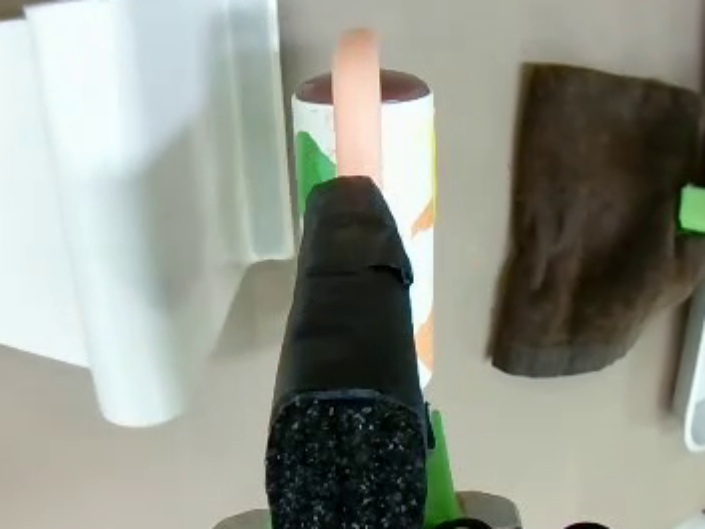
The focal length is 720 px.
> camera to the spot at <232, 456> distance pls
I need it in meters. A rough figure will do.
About 0.32 m
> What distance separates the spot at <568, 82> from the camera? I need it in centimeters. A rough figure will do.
About 33 cm
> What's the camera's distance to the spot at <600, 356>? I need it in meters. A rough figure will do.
About 0.39 m
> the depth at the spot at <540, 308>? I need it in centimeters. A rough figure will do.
About 37 cm
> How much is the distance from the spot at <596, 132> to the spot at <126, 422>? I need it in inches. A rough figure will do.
About 11 in
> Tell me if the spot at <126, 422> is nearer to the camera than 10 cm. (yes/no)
No
